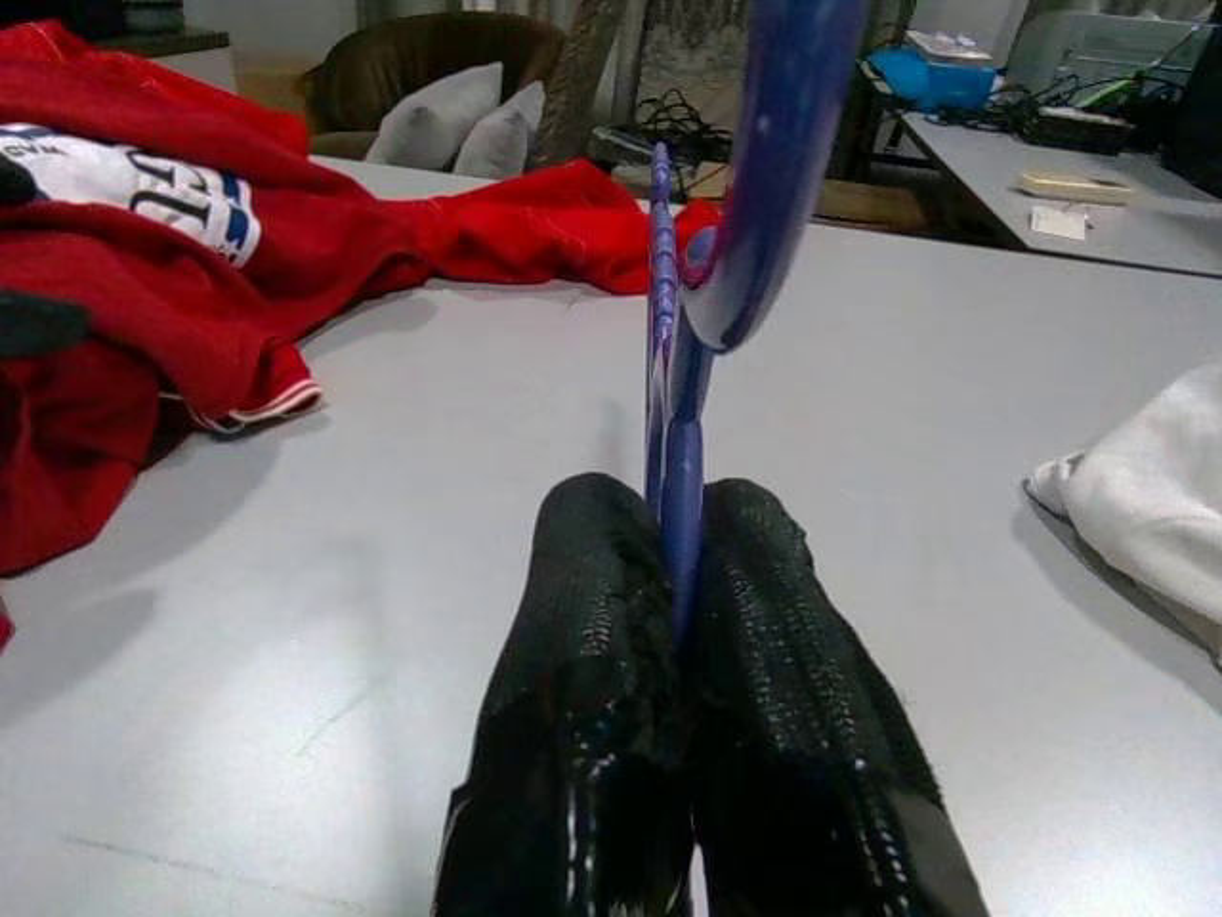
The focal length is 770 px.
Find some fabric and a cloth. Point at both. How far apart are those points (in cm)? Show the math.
Fabric: at (422, 132), depth ≈ 133.2 cm
Cloth: at (1138, 495), depth ≈ 31.1 cm
Offset in the image plane ≈ 78.9 cm
Depth offset = 133.2 - 31.1 = 102.1 cm
Distance = sqrt(offset in the image plane^2 + depth offset^2) = sqrt(78.9^2 + 102.1^2) = 129.0 cm
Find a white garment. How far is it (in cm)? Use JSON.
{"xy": [201, 201], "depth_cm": 36.9}
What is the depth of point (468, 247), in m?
0.50
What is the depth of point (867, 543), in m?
0.32
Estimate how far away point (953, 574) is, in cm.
30.7
